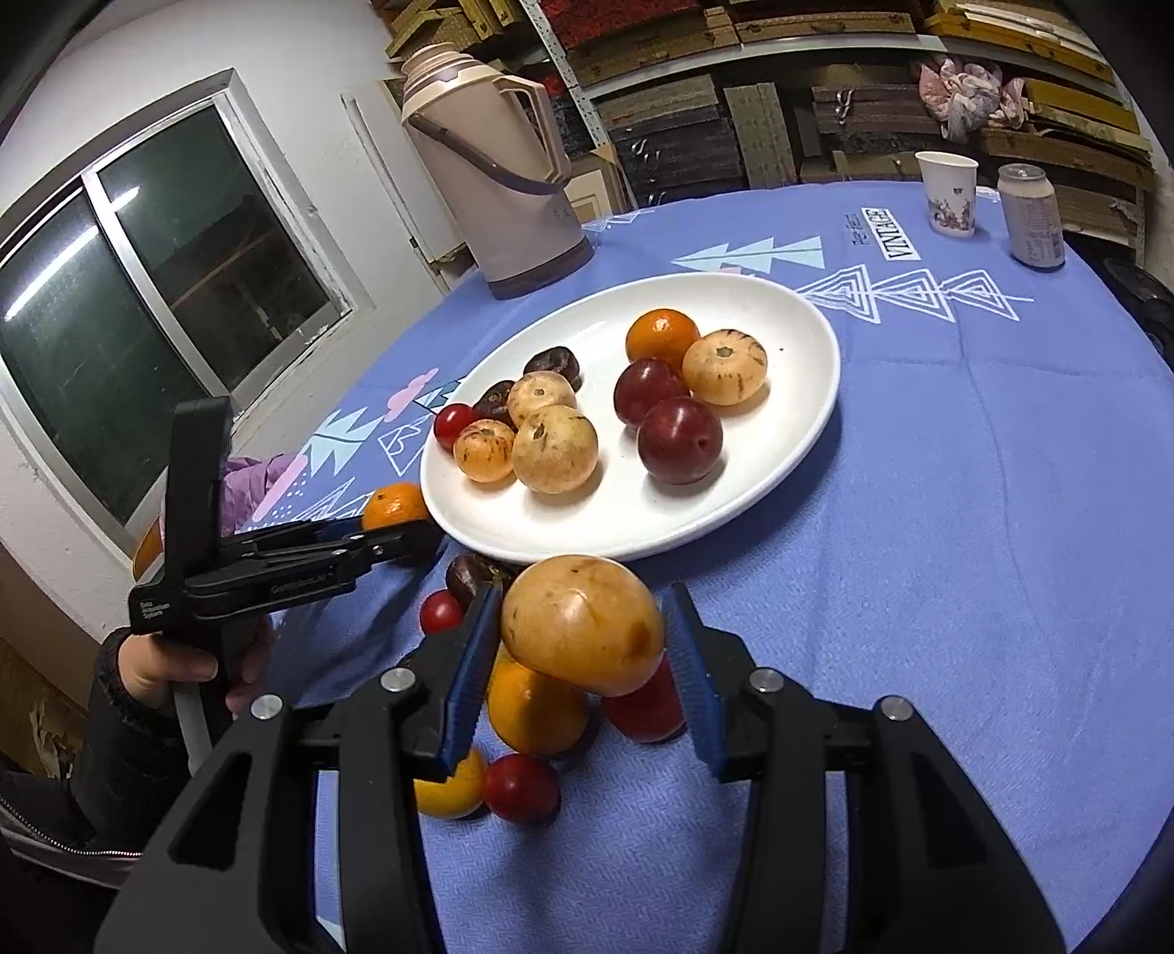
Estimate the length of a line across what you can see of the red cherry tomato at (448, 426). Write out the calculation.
True size ≈ 3.0 cm
Edge pixels: (437, 441), (466, 404)
Size in pixels = √((466 − 437)² + (441 − 404)²) = 47 px
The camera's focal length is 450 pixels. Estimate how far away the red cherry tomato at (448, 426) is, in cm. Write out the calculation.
Depth = focal length × true size ÷ size in pixels = 450 × 3.0 ÷ 47 = 28.7 cm
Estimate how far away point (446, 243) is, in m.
1.529
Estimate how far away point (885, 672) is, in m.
0.123
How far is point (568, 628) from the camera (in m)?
0.104
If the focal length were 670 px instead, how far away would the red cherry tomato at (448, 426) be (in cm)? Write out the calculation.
Depth = focal length × true size ÷ size in pixels = 670 × 3.0 ÷ 47 = 42.8 cm
